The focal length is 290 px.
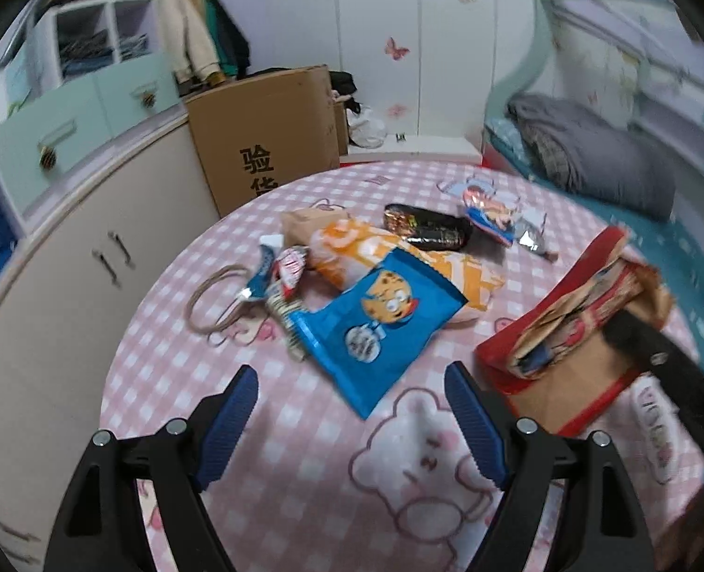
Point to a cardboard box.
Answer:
(263,133)

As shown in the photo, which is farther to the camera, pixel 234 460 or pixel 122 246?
pixel 122 246

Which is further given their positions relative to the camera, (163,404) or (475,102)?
(475,102)

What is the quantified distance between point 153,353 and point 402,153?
128.5 cm

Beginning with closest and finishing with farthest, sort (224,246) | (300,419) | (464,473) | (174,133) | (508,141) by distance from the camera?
(464,473), (300,419), (224,246), (174,133), (508,141)

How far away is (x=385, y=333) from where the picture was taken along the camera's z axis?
0.447ft

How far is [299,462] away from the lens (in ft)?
0.432

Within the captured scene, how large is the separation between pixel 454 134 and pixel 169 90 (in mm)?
1420

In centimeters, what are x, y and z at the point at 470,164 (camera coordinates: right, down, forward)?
(56.4, -58.2, 120.5)

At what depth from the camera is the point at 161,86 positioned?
0.657 metres

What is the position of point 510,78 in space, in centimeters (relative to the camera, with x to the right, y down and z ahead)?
(85.1, -111.4, 106.3)

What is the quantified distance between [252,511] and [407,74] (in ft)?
5.390

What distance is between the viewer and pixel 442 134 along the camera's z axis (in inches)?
55.08

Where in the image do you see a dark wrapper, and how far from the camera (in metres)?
(430, 227), 0.231 metres

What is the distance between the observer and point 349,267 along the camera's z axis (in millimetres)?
179

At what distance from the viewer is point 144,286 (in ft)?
2.144

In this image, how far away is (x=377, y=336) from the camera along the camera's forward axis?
0.451 ft

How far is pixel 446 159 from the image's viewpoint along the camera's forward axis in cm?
121.2

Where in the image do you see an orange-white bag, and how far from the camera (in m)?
(349, 248), 0.176 m

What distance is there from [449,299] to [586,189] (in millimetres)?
1153

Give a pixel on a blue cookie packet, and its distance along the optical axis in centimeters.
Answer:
(375, 325), 13.7 centimeters
